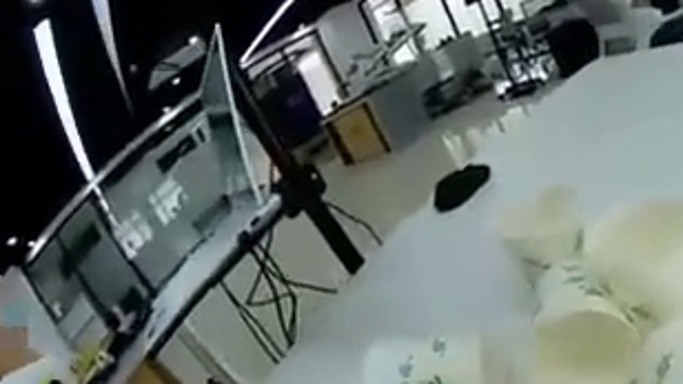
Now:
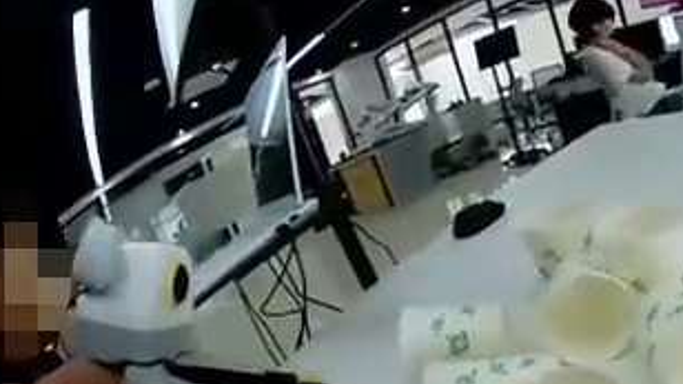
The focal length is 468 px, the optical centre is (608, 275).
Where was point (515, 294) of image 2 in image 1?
[502, 298]
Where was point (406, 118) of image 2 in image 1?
[396, 61]
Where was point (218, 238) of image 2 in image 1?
[216, 208]
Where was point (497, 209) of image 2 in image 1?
[481, 174]
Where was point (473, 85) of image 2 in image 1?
[462, 20]
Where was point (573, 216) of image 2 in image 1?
[560, 212]
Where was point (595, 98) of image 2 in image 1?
[586, 30]
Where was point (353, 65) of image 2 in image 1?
[337, 14]
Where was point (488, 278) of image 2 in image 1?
[473, 275]
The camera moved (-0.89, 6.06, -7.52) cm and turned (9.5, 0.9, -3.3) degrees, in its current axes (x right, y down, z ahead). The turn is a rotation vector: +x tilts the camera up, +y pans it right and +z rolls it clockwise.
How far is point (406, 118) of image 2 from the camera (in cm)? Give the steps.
Match in image 1: (396, 61)
Lens distortion: too large to triangulate
Depth by eye ≈ 486.3 cm
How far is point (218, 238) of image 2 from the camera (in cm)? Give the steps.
Match in image 1: (216, 208)
Lens distortion: too large to triangulate
Depth by eye ≈ 424.6 cm
